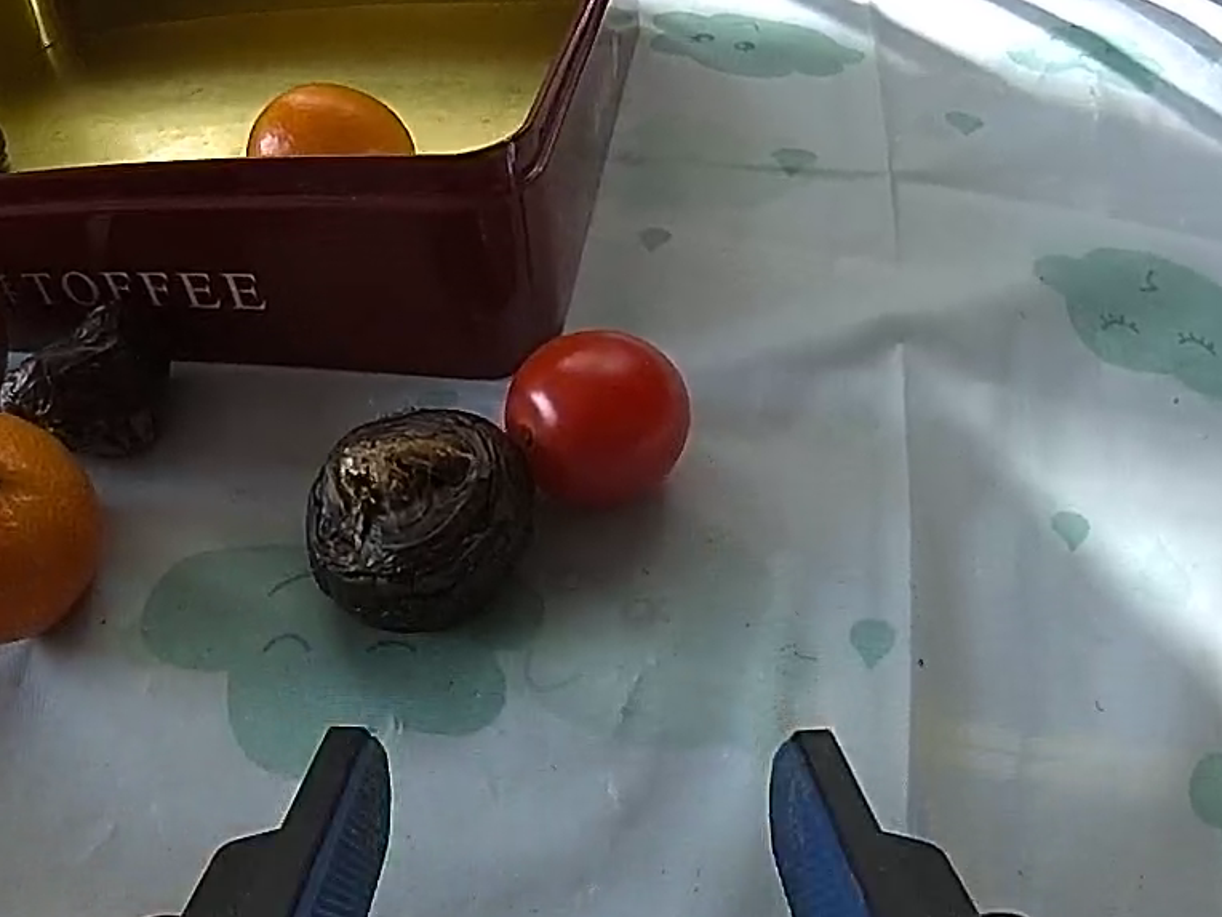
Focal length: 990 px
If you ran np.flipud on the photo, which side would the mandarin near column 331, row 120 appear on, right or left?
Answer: Left
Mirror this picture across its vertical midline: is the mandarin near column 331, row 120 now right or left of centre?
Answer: Right
